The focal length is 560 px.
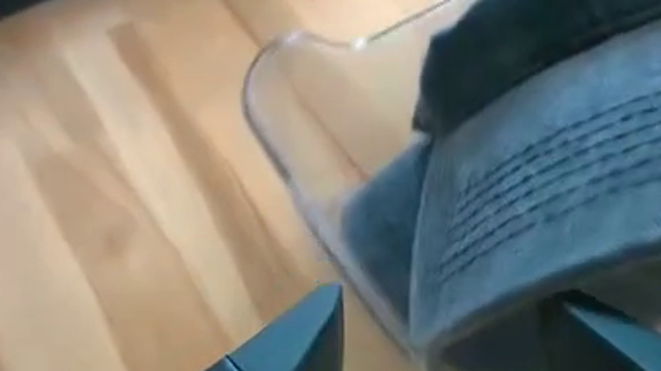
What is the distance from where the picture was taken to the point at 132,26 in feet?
1.20

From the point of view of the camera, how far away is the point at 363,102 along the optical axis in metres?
0.33

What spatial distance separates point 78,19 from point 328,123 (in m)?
0.17

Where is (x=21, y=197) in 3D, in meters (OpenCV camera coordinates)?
(-0.155, 0.007, 0.304)

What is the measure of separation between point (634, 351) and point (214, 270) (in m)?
0.23

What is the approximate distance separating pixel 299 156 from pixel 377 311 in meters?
0.10

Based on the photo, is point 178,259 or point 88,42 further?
point 88,42

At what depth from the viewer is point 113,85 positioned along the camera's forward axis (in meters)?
0.34

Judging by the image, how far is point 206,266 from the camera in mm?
278

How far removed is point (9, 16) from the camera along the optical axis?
1.224ft

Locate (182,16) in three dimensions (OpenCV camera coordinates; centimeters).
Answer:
(-9.0, -10.4, 36.7)

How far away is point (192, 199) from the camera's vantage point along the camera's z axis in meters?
0.30

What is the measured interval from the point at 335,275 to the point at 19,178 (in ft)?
0.57

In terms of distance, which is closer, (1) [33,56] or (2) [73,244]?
(2) [73,244]

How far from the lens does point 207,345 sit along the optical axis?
257 mm

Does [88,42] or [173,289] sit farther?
[88,42]

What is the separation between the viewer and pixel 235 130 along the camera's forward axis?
0.32 m

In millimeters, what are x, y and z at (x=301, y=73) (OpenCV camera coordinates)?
(-16, -65, 338)

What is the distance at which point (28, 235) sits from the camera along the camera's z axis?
292 mm

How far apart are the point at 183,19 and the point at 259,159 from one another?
4.64 inches

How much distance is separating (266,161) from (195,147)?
0.04 meters
